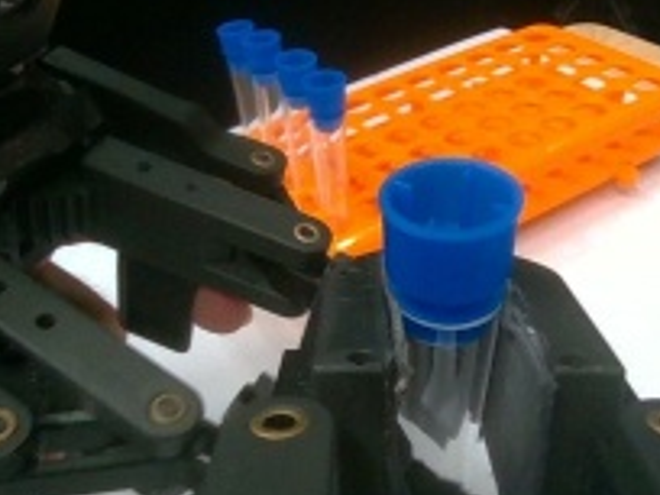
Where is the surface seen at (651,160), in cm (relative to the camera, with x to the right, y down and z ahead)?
(18.8, -5.1, 40.3)

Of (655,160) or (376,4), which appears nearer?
(655,160)

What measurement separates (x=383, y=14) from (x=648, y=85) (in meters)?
0.992

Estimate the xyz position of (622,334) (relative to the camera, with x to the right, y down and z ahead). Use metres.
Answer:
(0.130, 0.039, 0.302)

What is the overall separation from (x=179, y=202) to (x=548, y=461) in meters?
0.095

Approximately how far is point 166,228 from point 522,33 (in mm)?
363

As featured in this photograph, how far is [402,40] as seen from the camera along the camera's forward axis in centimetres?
136.8

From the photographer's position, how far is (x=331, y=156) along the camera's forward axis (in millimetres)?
289

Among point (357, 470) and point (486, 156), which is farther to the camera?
point (486, 156)

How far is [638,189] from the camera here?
0.383 m

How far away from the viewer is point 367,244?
0.305 metres

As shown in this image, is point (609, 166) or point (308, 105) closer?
point (308, 105)

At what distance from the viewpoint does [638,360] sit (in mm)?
290

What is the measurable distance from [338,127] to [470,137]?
10.9cm

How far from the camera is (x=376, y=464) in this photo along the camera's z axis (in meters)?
0.074

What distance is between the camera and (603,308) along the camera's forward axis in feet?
1.039

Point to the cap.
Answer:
(451,237)

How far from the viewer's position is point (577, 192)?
0.364 metres
